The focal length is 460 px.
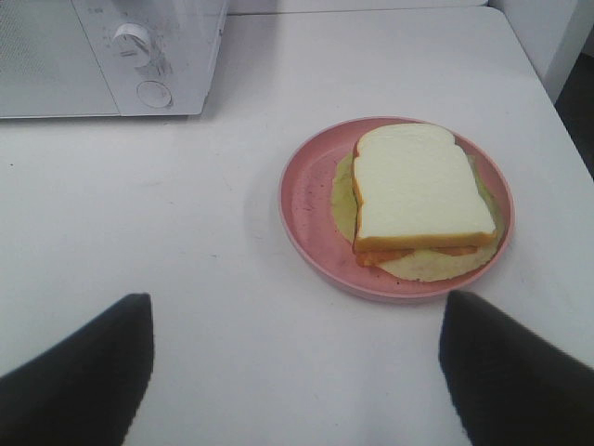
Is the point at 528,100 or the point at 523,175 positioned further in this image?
the point at 528,100

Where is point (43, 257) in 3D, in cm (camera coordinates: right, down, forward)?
(-22.9, 4.8, 42.4)

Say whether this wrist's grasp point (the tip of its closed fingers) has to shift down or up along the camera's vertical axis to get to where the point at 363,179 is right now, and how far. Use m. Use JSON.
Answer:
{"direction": "up", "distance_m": 0.053}

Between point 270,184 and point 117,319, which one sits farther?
point 270,184

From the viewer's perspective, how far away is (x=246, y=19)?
0.685 m

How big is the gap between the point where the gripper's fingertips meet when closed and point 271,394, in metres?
0.241

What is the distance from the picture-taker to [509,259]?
40.1cm

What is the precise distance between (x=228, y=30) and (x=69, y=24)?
0.269m

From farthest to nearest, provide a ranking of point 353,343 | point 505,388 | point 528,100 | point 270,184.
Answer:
point 528,100 > point 270,184 > point 353,343 > point 505,388

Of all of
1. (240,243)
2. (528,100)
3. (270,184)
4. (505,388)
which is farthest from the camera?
(528,100)

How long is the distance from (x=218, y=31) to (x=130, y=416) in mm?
576

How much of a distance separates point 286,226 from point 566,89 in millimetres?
563

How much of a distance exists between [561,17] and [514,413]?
1.800ft

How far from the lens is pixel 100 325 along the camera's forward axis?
0.317 ft

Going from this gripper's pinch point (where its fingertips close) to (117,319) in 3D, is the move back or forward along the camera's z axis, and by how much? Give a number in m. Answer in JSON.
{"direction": "back", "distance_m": 0.021}

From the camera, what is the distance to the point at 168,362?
356 millimetres

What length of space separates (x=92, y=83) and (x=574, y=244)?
1.614 ft

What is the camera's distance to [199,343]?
364mm

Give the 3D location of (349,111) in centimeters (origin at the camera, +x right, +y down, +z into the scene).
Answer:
(6.2, -10.9, 54.2)

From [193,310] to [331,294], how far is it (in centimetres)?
11.5

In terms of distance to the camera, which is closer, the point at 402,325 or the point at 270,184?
the point at 402,325

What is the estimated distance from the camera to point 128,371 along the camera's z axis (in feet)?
0.338

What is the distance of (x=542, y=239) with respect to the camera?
41.3 centimetres

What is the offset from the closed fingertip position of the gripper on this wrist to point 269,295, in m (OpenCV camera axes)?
(-0.023, 0.045, 0.267)

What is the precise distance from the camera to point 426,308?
0.374m

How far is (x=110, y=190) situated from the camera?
18.71 inches

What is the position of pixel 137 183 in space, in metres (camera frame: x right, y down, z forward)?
(-0.163, -0.021, 0.479)
